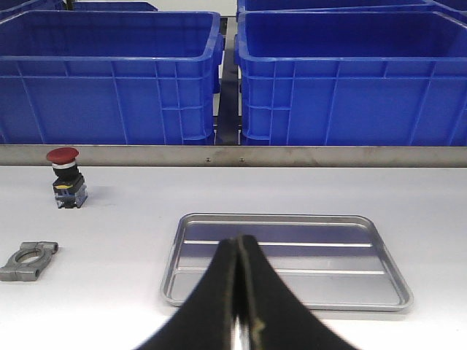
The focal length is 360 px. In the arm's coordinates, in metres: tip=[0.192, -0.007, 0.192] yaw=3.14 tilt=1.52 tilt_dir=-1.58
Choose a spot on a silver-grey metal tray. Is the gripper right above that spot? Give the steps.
Silver-grey metal tray: pixel (333, 260)
Spot straight below the gripper: below the picture
Offset right in the picture ≈ 0.107 m
Offset up in the picture ≈ 0.222 m
Picture right, in the arm's axes = (cos(yaw), sin(yaw)) = (cos(3.14), sin(3.14)) = (-1.000, 0.002)
Picture up, in the arm's axes = (-sin(yaw), cos(yaw)) = (-0.002, -1.000)
Move = offset right × picture right + offset up × picture up = 0.107 × (-1.000, 0.002) + 0.222 × (-0.002, -1.000) = (-0.107, -0.222) m
New position = tip + move = (0.192, -0.007) + (-0.107, -0.222) = (0.085, -0.229) m
Length of the move = √((-0.107)² + (-0.222)²) = 0.246 m
Lined up (within 0.02 m)? 0.246 ≥ 0.02, so no
